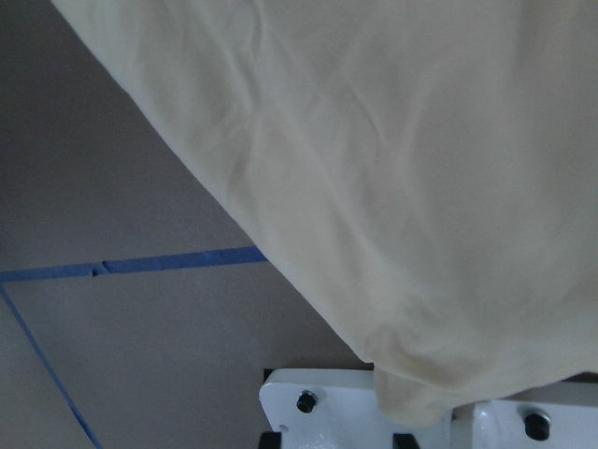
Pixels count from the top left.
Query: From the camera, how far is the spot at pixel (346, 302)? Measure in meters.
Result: about 0.226 meters
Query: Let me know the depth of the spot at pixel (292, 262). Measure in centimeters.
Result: about 22.8 centimeters
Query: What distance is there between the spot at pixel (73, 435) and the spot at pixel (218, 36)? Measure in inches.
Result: about 18.4 inches
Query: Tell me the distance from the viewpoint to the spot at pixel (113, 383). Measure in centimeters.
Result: about 38.2 centimeters
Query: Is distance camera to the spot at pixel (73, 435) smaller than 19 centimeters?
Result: no
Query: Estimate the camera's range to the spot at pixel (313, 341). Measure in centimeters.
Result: about 26.1 centimeters
